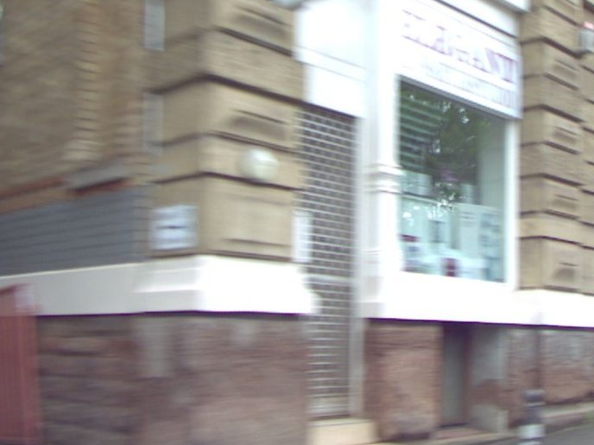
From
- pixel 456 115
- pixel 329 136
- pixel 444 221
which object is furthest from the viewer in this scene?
pixel 456 115

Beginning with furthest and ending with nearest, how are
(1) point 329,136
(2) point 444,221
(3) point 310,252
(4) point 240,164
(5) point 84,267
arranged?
(2) point 444,221
(1) point 329,136
(3) point 310,252
(5) point 84,267
(4) point 240,164

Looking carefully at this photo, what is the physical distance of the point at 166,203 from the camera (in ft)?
19.7

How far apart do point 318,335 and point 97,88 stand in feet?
9.03

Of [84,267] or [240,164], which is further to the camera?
[84,267]

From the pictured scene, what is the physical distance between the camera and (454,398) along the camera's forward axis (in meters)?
8.40

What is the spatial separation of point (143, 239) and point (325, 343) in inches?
68.8

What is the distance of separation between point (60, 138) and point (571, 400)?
5.76 metres

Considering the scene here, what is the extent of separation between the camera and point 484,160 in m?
9.42

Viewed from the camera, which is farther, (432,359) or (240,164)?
(432,359)

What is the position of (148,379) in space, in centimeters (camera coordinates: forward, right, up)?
(592, -103, -106)

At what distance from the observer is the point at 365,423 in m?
6.83

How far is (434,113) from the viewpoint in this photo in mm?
10304

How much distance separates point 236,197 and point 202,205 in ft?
0.80

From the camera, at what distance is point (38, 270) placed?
7293 millimetres

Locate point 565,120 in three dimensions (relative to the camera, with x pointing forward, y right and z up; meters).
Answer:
(9.18, 2.85, 1.04)

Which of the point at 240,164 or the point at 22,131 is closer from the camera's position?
the point at 240,164

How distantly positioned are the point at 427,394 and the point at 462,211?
235 centimetres

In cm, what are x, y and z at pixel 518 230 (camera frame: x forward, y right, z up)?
(899, 233, -8)

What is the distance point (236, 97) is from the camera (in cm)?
596

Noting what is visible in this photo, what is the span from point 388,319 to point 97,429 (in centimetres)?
248

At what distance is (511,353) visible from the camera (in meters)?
8.35

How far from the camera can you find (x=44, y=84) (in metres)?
7.50
